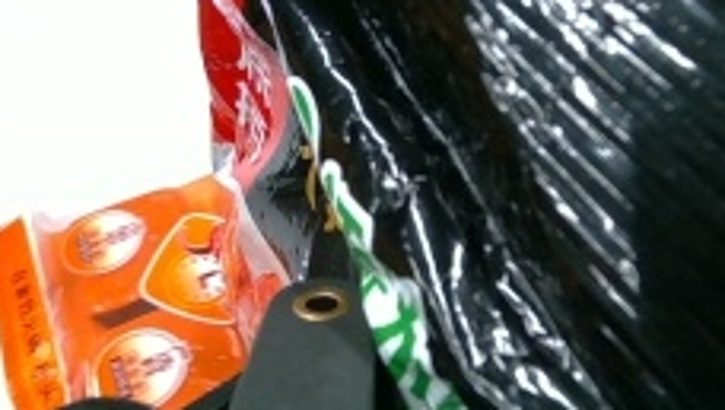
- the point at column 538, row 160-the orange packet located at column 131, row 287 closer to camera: the point at column 538, row 160
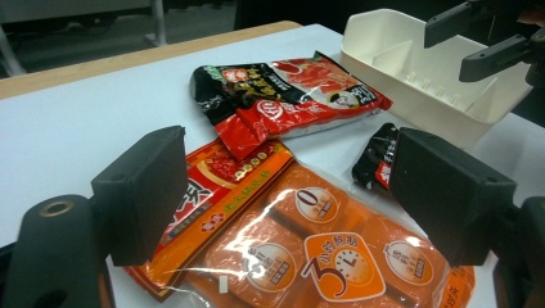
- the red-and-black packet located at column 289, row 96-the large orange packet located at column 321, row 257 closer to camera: the large orange packet
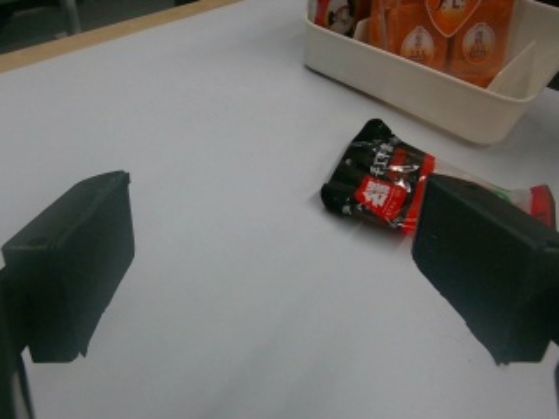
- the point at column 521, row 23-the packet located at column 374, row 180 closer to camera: the packet located at column 374, row 180
